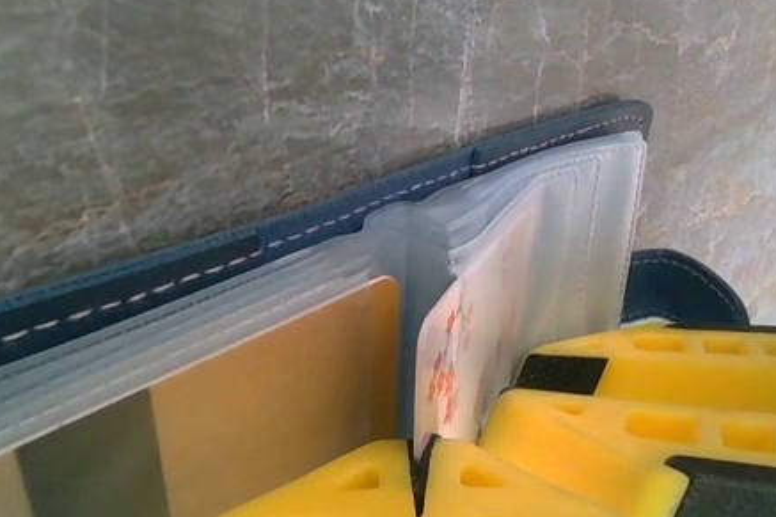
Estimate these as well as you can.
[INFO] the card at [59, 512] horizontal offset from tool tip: 3.6 centimetres to the left.
